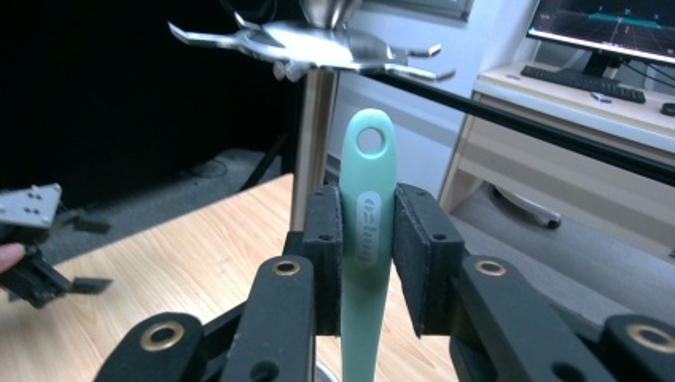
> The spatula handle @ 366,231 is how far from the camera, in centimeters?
10 centimeters
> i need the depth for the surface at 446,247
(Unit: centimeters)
7 centimeters
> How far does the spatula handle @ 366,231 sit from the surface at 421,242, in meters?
0.03 meters
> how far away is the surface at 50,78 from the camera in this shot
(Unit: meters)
1.17 meters
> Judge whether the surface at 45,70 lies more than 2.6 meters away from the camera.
No
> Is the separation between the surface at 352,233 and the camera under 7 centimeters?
No
